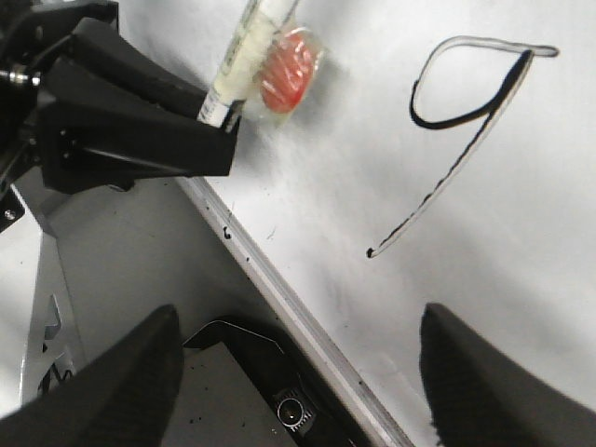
<question>Along the viewing direction, how far away is the spot at pixel x=542, y=54 in metres? Answer in JSON.</question>
<answer>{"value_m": 0.143}</answer>
<question>Which one is more in the foreground, the spot at pixel x=326, y=223 or the spot at pixel x=242, y=43? Answer in JSON.</question>
<answer>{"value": "spot at pixel x=242, y=43"}</answer>
<question>Please tell me whether the spot at pixel x=238, y=292 or the spot at pixel x=147, y=357 is farther from the camera. Answer in JSON.</question>
<answer>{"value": "spot at pixel x=238, y=292"}</answer>
<question>Relative to the camera, is the spot at pixel x=446, y=120 nearer than the spot at pixel x=122, y=20? Answer in JSON.</question>
<answer>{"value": true}</answer>
